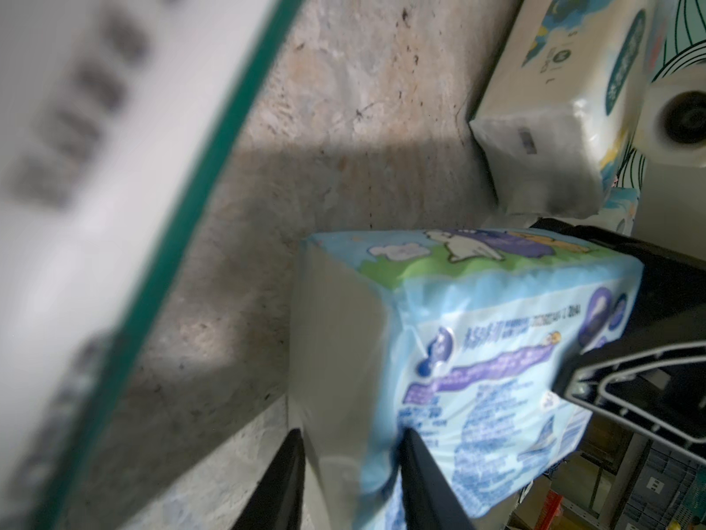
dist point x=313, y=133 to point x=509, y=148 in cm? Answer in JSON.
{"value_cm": 10.8}

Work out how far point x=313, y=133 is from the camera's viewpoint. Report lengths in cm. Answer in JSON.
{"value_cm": 9.5}

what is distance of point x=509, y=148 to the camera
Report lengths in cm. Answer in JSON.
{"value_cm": 15.1}

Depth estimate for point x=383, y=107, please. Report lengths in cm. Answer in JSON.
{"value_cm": 11.3}

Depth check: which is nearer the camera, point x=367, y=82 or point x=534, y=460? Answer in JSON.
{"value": "point x=367, y=82"}

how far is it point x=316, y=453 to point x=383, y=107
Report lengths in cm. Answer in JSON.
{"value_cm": 11.6}

